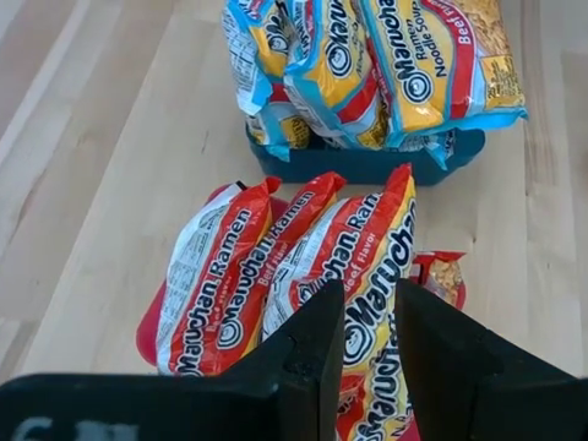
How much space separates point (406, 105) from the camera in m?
0.270

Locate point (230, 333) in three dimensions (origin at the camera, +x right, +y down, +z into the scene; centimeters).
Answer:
(-2.9, 5.4, 19.1)

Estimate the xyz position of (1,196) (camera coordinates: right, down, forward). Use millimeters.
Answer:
(-237, -19, 344)

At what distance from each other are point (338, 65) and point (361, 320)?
155 millimetres

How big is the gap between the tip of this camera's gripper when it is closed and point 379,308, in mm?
73

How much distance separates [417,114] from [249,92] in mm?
115

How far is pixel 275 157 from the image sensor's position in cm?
30.2

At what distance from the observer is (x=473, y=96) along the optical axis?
273 millimetres

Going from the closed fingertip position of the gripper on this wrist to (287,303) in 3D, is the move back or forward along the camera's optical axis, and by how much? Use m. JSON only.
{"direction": "forward", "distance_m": 0.073}

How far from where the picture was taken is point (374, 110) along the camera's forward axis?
0.270 meters

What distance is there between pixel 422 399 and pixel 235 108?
345 millimetres

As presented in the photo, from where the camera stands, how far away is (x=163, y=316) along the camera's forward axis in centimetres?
22.9

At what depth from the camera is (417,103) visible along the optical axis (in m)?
0.270

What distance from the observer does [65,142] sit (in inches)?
14.32

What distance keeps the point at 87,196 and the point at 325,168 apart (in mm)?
199

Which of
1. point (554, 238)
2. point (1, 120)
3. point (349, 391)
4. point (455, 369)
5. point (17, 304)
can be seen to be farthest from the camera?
point (1, 120)

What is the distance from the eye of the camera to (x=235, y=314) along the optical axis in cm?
19.7

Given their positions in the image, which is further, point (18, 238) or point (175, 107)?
point (175, 107)

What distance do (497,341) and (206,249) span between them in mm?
173

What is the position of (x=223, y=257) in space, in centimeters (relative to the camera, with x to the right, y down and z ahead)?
(-3.6, 1.9, 20.9)

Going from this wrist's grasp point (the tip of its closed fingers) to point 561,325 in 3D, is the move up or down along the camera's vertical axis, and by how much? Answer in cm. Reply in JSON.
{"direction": "down", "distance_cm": 6.9}

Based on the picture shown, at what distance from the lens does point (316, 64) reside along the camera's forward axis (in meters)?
0.230

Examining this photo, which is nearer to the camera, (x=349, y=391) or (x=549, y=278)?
(x=349, y=391)

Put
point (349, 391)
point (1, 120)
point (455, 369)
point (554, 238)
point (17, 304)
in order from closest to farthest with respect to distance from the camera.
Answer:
point (455, 369), point (349, 391), point (17, 304), point (554, 238), point (1, 120)

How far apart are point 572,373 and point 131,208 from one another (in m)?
0.387

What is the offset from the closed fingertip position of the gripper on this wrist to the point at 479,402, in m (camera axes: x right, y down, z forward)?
(0.006, 0.006, -0.054)

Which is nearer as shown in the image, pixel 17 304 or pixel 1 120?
pixel 17 304
